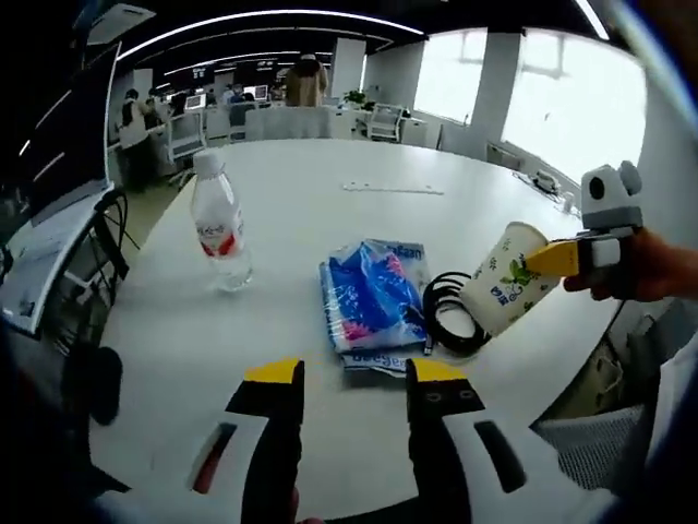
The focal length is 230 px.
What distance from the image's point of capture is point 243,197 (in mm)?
463

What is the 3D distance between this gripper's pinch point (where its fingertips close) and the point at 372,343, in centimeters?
9.9

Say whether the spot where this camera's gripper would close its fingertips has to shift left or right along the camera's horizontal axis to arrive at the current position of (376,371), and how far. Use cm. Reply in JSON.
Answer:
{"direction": "right", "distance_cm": 2.4}

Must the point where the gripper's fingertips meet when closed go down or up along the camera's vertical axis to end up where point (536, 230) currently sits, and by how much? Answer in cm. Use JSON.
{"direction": "up", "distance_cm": 7.4}

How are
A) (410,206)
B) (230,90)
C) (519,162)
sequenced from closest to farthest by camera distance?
(410,206), (519,162), (230,90)

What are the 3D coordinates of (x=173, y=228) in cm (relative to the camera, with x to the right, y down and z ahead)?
(-36.3, -6.2, 35.1)

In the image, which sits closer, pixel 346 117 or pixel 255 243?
pixel 255 243

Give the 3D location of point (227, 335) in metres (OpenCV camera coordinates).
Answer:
(-0.145, 0.085, 0.221)

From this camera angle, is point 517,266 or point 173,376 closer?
point 517,266

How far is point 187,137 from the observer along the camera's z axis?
6.134ft

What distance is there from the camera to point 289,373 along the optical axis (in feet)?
0.31

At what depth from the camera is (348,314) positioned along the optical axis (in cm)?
24.4

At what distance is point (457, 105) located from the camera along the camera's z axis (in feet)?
9.25

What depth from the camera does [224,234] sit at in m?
0.21

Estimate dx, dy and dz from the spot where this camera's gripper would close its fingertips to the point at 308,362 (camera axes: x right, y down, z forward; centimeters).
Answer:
(-4.6, 5.5, 9.1)

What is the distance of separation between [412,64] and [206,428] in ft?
17.88

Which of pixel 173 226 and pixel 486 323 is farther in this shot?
pixel 173 226

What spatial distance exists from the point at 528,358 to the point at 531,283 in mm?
186

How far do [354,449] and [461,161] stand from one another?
51.33 inches

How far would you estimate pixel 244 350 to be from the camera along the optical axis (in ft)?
0.70

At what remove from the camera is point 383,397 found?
196 millimetres

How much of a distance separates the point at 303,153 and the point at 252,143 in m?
0.32

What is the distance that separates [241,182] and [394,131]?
3.26 metres

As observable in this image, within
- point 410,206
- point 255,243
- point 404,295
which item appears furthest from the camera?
point 410,206

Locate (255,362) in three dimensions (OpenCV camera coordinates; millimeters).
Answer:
(-103, 106, 205)

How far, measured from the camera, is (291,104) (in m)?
2.15

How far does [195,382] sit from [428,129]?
429.8 centimetres
